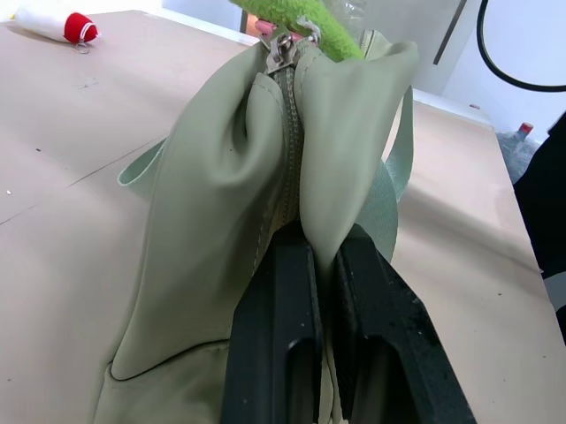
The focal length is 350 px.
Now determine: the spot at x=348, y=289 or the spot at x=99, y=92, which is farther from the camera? The spot at x=99, y=92.
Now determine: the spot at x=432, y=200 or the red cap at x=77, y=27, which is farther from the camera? The red cap at x=77, y=27.
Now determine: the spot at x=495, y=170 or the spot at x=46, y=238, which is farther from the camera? The spot at x=495, y=170.
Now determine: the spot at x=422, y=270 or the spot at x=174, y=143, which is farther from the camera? The spot at x=422, y=270.
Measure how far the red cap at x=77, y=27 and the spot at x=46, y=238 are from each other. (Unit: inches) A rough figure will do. Looks like 16 inches.
